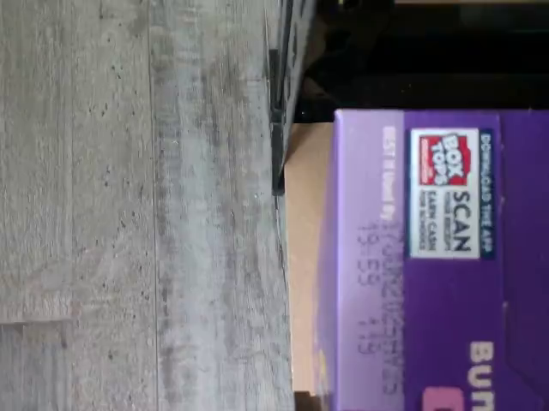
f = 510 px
Range to the spot at pixel 292,46, in m? 0.184 m
Along the viewing direction, how far away is the spot at pixel 40,18, in m? 0.380 m
Need depth of the spot at pixel 67,390 from the camera. I need it in m. 0.349 m
Distance of the spot at pixel 162,54 from the lens, in m? 0.382 m
How far does the spot at pixel 271,304 lie from the point of view of this shot, in m? 0.365 m
Work out how far the spot at pixel 255,163 is from the camera's viewpoint. I need it in m. 0.377 m
Find the depth of the spot at pixel 36,254. I need it in m. 0.360 m
